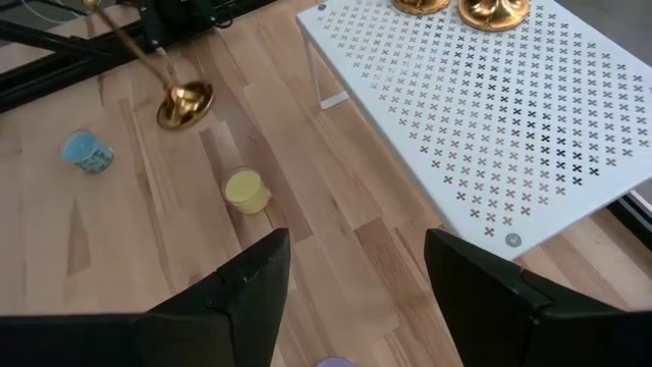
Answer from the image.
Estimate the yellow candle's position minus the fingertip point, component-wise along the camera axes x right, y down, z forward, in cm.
(-11.3, -1.3, 29.0)

